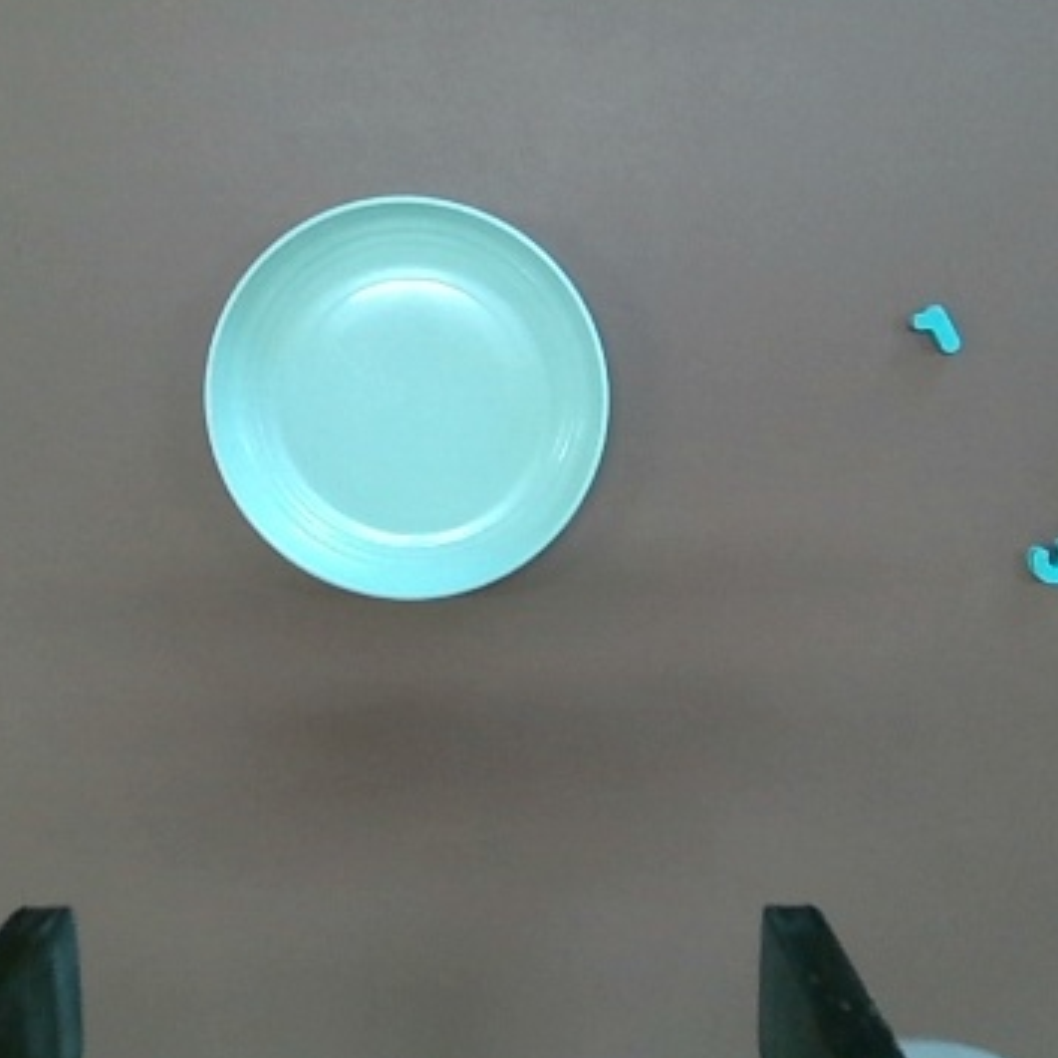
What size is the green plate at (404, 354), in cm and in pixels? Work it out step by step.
Physical span: about 19.7 cm
Edge pixels: (264, 255), (549, 540)
Span in pixels = sqrt((549 - 264)^2 + (540 - 255)^2) = 403 px
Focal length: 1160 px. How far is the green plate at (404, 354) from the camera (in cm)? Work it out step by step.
Depth = focal length * physical span / span in pixels = 1160 * 19.7 / 403 = 56.7 cm
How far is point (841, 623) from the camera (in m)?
0.606
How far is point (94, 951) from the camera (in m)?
0.647
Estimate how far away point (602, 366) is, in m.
0.559
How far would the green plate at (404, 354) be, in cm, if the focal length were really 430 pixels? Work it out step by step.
Depth = focal length * physical span / span in pixels = 430 * 19.7 / 403 = 21.0 cm
